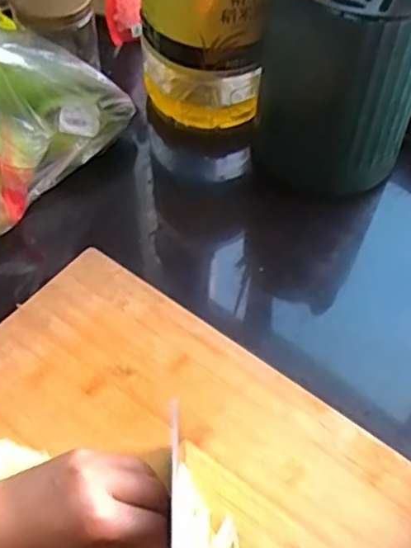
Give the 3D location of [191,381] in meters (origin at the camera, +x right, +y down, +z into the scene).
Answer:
(-0.011, 0.086, 0.521)

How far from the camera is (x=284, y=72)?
633 mm

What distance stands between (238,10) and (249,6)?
0.43 inches

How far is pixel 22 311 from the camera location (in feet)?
1.798

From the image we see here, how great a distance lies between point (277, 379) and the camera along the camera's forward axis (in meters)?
0.528

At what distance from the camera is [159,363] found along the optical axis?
0.529 meters

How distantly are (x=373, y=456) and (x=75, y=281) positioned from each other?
0.938 feet

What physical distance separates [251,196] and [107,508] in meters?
0.422

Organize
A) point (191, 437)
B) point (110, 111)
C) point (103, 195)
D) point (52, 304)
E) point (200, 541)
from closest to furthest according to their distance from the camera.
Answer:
point (200, 541) < point (191, 437) < point (52, 304) < point (110, 111) < point (103, 195)

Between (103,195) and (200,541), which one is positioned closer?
(200,541)

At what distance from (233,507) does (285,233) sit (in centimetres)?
30.5

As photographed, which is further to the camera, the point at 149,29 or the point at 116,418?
the point at 149,29

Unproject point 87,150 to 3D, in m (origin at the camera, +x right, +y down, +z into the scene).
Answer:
(-0.114, -0.119, 0.637)

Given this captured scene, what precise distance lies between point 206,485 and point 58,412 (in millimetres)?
128

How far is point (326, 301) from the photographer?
0.603 m

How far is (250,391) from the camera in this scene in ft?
1.704

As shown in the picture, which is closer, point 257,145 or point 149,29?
point 149,29

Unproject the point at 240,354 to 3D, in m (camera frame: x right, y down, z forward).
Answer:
(0.029, 0.067, 0.538)

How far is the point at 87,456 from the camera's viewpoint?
0.411m

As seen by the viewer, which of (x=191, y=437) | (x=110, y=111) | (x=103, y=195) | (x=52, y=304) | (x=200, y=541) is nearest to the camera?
(x=200, y=541)

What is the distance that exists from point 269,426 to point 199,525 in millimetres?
92

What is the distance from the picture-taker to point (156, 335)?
54.2 centimetres

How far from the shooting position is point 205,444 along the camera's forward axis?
495 millimetres
